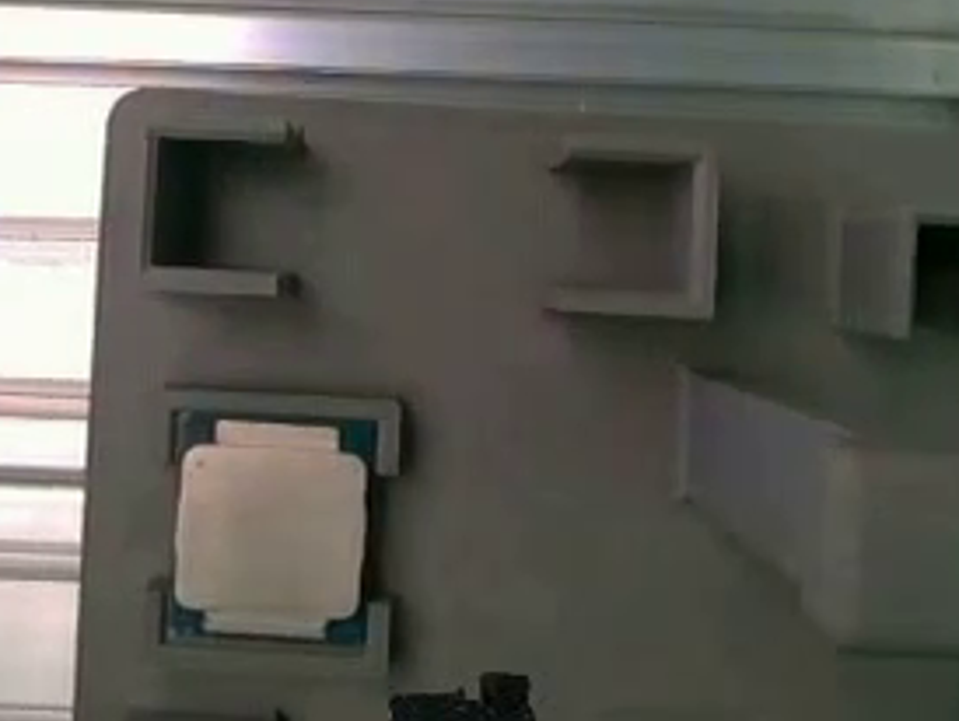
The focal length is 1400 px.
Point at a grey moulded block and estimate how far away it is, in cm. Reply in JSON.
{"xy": [897, 547], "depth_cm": 19.6}
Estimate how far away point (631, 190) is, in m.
0.336
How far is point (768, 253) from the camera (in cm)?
33.8
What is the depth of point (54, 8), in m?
0.347
